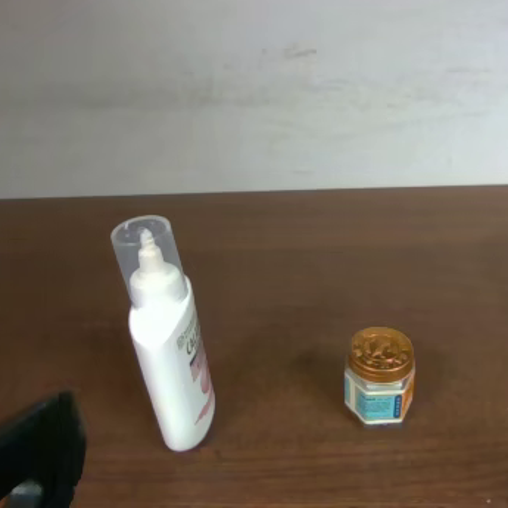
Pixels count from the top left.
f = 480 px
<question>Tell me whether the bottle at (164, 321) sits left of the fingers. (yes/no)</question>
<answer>Yes</answer>
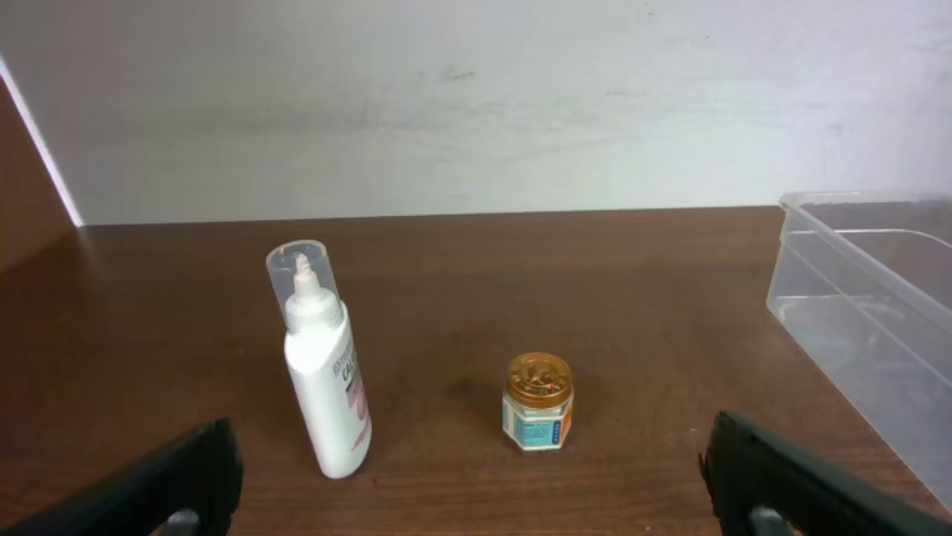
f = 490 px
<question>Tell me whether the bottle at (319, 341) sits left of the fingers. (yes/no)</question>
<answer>Yes</answer>
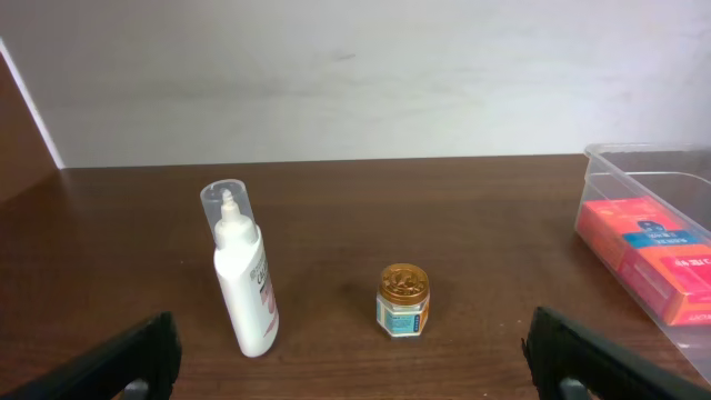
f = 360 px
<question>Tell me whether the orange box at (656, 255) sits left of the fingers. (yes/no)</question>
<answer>No</answer>
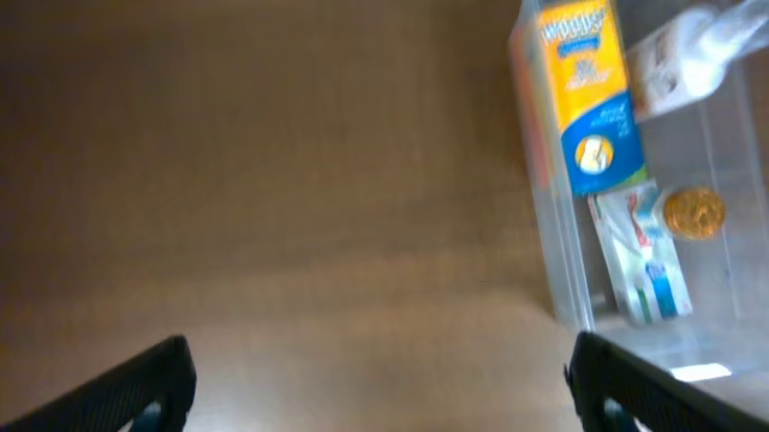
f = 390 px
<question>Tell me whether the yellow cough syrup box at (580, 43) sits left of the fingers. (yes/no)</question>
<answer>No</answer>
